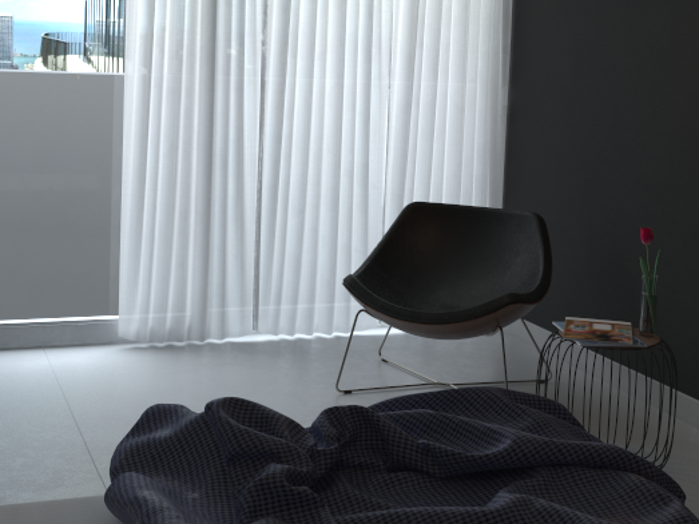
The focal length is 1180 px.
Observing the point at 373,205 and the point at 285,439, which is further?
the point at 373,205

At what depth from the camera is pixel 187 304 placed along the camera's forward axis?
529 centimetres

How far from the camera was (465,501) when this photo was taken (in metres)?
2.15

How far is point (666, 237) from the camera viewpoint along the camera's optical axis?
451 centimetres

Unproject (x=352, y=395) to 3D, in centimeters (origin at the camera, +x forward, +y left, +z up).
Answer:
(463, -1, -51)

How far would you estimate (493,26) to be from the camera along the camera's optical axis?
5.50 m

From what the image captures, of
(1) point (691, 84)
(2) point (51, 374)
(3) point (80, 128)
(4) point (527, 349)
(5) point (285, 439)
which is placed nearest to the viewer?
(5) point (285, 439)

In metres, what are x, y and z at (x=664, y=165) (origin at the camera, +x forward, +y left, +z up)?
(4.50, -1.21, 0.37)

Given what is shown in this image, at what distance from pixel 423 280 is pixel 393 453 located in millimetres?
2732

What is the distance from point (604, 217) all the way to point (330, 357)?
1.32 metres

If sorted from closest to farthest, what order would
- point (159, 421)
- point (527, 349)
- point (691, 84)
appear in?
1. point (159, 421)
2. point (691, 84)
3. point (527, 349)

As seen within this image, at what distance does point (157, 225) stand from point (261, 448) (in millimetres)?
3178

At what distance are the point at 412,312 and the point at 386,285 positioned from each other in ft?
1.50

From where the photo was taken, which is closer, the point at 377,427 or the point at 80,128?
the point at 377,427

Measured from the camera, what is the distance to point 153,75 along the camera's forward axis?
5065 millimetres

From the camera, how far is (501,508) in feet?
6.58

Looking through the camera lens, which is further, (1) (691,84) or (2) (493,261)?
(2) (493,261)

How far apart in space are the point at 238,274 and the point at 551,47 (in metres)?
1.74

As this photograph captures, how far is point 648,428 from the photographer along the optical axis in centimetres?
436

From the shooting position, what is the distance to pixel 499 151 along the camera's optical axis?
5675mm

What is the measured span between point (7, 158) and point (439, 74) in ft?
6.54

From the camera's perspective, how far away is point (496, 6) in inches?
218

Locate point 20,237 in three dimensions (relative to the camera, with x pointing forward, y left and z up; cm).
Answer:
(509, 141, 11)
